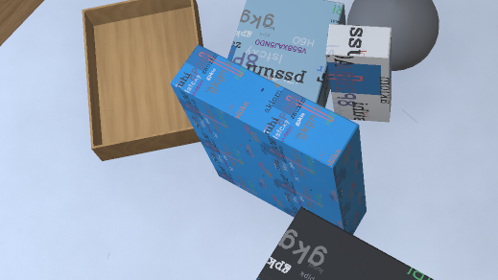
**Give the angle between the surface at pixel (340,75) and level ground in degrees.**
90 degrees

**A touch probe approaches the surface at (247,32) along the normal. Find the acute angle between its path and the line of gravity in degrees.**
0 degrees

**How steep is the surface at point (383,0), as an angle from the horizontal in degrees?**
11 degrees

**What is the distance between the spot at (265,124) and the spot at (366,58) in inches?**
4 inches

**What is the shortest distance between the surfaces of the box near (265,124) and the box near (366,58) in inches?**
2 inches

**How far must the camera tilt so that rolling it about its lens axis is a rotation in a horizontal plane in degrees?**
24 degrees

